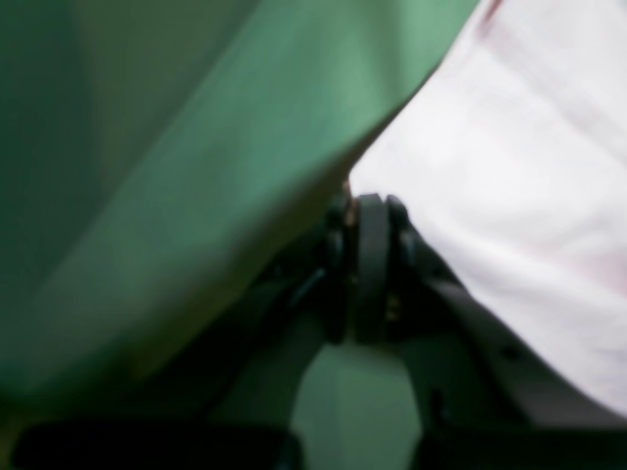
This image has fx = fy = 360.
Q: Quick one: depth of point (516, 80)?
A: About 20.1cm from the camera.
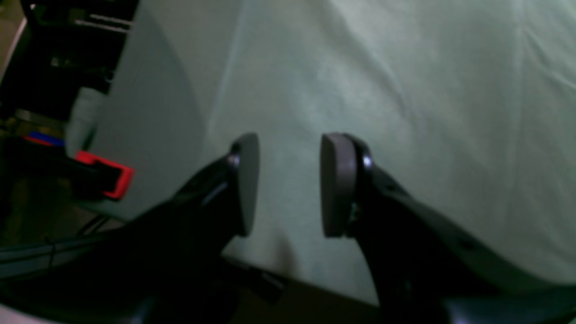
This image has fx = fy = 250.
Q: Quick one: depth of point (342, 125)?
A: About 20.7cm from the camera.
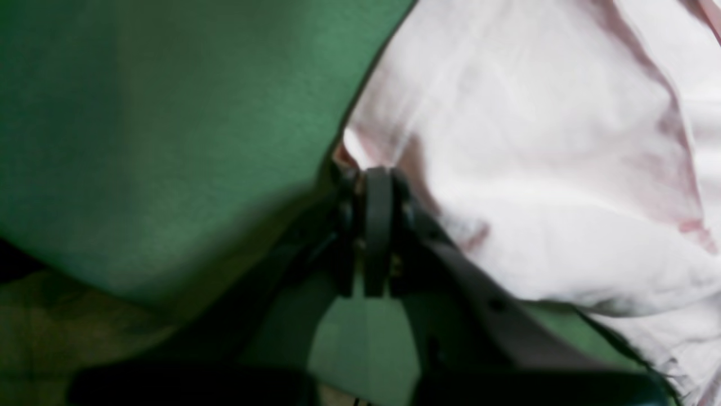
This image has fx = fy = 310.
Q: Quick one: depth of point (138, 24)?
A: About 10.1cm from the camera.
